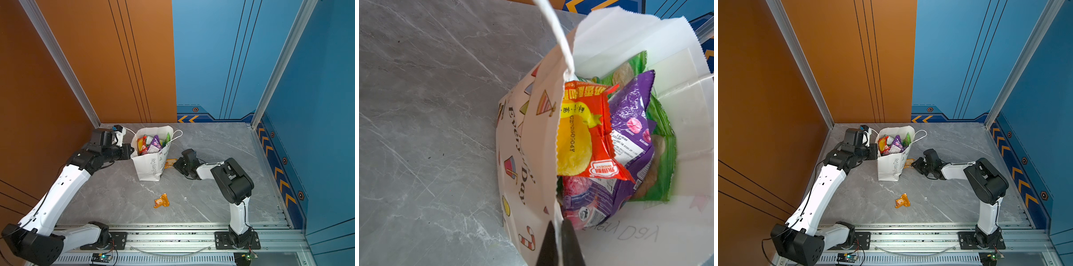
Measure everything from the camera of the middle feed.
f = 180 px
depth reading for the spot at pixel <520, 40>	43.0 cm
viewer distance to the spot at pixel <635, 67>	21.2 cm
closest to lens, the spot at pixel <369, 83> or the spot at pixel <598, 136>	the spot at pixel <598, 136>
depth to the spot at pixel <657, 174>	18.4 cm
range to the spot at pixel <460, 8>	41.7 cm
